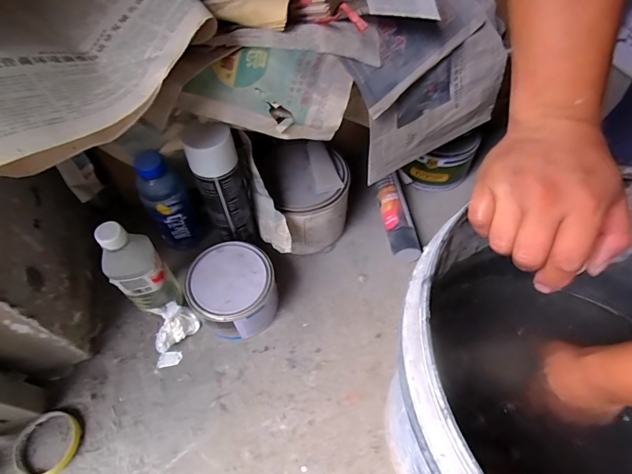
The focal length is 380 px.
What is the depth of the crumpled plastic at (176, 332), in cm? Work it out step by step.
Opposite edges: (173, 301), (173, 366)
True size ≈ 10.0 cm
Size in the image = 366 − 301 = 65 px
Distance = focal length × true size ÷ size in the image = 380 × 10.0 ÷ 65 = 58.5 cm
